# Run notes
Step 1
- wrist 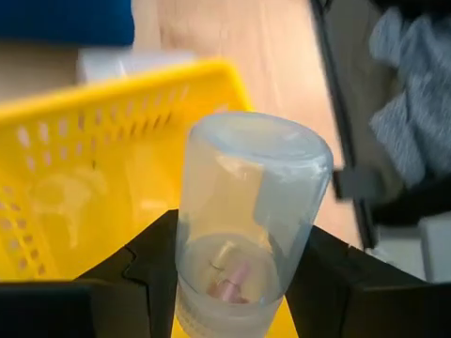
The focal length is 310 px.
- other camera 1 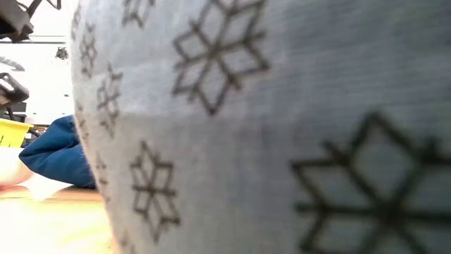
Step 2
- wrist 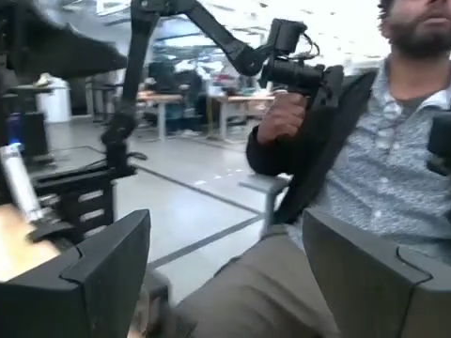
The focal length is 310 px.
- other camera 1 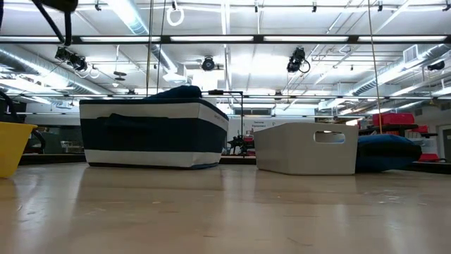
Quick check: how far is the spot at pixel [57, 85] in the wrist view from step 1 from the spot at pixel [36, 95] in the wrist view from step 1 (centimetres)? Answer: 1.2 centimeters
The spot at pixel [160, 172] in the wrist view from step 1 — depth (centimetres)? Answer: 17.3 centimeters
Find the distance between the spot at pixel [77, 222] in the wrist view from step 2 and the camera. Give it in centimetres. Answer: 64.3 centimeters
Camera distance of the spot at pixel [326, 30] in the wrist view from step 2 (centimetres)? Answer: 442.5 centimeters
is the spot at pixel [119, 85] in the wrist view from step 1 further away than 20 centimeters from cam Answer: no
